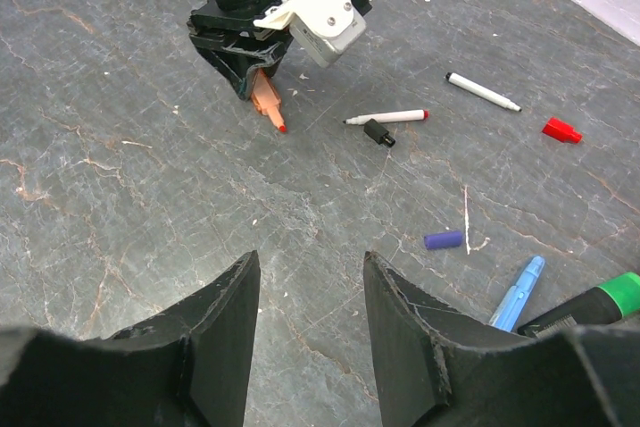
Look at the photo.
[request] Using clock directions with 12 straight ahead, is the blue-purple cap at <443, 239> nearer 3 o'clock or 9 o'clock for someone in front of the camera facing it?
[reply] 9 o'clock
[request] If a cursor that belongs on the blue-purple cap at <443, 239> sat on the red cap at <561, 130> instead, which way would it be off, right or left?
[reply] right
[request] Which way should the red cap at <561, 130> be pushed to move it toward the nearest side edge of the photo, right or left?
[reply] right
